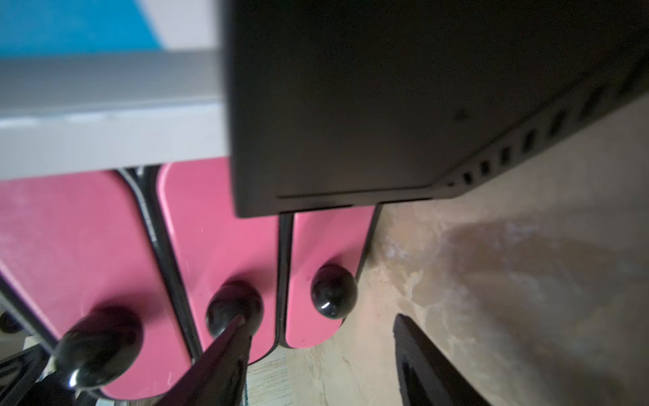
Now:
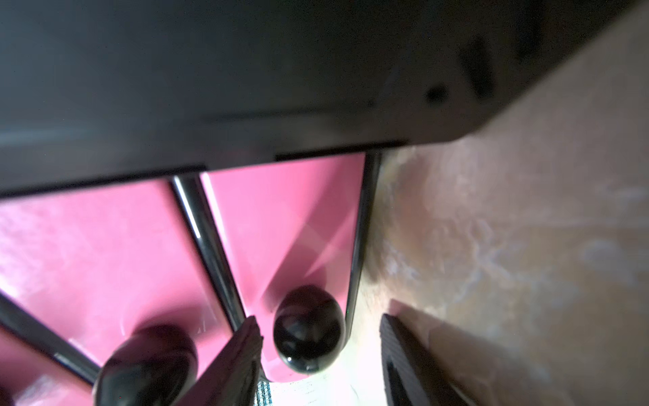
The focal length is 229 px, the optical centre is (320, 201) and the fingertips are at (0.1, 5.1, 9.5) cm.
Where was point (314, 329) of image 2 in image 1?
[339, 291]
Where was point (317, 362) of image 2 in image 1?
[339, 310]
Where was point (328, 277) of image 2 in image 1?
[343, 260]
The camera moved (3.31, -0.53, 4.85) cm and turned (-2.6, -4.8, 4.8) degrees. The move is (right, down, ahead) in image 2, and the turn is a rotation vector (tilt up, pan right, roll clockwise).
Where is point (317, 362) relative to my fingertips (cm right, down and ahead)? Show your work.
Same point in image 1: (339, 310)
Lens distortion: small
Without the rotation = (339, 310) rotated by (2.6, 4.8, -4.8) degrees = (366, 296)
Disparity in y = 296 − 362 = -66 px
Pixels from centre = 296 − 201 = 95 px
Depth = (focal length × move down − pixels from centre × move ahead) ÷ disparity = (229 × (-0.53) − 95 × 4.85) ÷ (-66) = (-121.37 − 460.75) ÷ (-66) = -582.12 ÷ (-66) = 8.8 cm
Right of the camera ≈ -0.1 cm
Down from the camera ≈ 5.8 cm
From the fingertips = (right, down, depth) − fingertips = (-0.1, 5.8, 8.8) − (0.1, 5.1, 9.5) = (-0.2, 0.7, -0.7) cm
Between the fingers? yes
